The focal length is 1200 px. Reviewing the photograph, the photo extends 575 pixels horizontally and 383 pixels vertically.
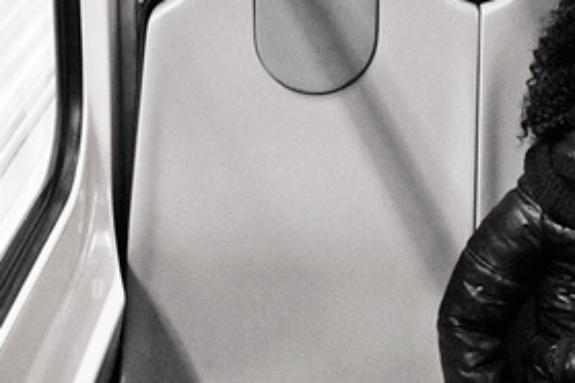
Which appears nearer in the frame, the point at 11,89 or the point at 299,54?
the point at 299,54

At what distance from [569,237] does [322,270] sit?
481 millimetres

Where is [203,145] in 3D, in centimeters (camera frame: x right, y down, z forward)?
(-14, -8, 203)

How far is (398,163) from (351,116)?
0.37 ft

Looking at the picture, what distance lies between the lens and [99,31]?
6.68ft

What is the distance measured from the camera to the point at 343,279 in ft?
6.81

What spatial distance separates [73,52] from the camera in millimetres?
2095

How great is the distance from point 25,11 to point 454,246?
1885mm

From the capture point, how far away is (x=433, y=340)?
2.09 m

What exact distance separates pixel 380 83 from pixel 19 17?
71.6 inches

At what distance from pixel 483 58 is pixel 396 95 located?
0.51 feet

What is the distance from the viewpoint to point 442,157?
6.65 feet

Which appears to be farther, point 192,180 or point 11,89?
point 11,89

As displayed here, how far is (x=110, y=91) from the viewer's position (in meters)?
2.07

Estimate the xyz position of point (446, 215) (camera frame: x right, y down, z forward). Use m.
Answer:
(0.27, 0.04, 2.04)

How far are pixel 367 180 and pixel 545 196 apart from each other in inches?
14.7

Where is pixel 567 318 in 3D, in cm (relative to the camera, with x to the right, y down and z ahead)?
(41, 19, 179)

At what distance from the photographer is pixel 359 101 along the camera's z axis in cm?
200

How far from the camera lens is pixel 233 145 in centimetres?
203

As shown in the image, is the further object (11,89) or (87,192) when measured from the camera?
(11,89)

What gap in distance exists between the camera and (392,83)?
1997 mm
